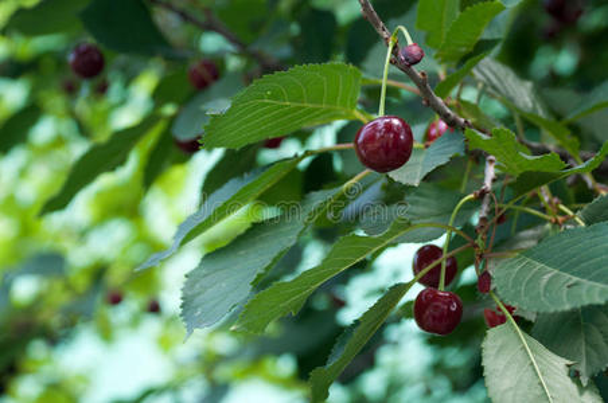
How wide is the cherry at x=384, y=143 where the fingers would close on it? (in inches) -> Around 0.8in
